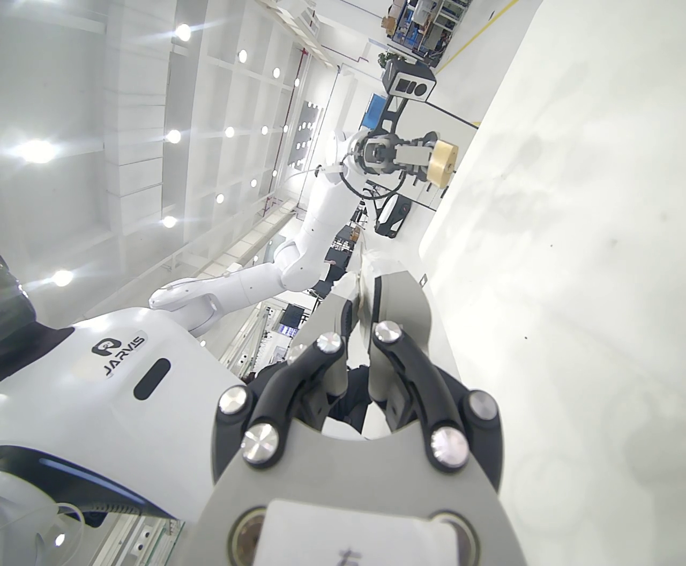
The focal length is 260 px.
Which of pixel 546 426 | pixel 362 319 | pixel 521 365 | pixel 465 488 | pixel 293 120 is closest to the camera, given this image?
pixel 465 488

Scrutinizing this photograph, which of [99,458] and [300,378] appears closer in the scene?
[300,378]

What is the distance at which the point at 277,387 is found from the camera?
7.0 cm

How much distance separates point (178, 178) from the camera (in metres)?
3.897

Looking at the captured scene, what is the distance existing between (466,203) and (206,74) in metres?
4.690

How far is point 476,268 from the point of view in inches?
16.00

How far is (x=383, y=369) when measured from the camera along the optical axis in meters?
0.083

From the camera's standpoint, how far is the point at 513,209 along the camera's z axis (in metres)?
0.365

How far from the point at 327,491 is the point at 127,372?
1.424 feet

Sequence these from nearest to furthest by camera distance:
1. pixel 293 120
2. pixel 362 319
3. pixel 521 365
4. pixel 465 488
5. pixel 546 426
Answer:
pixel 465 488, pixel 362 319, pixel 546 426, pixel 521 365, pixel 293 120

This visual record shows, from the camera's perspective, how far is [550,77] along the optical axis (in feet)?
1.228

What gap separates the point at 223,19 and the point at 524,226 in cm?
507.7

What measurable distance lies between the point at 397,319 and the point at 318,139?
6542 millimetres

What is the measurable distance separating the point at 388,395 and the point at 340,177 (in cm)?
43.7

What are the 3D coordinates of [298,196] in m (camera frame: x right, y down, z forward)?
(-1.187, -1.702, 6.068)

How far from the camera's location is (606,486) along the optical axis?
0.154 metres

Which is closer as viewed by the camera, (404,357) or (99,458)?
(404,357)

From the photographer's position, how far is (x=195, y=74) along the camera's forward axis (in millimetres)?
3412

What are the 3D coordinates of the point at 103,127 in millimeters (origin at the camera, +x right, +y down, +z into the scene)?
(-2835, -1612, 2704)

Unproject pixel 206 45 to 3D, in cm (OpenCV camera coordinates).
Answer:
(-200.7, -310.7, 336.1)

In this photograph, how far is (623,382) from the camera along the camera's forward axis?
169mm

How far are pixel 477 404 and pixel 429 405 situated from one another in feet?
0.051

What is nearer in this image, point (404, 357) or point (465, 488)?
point (465, 488)
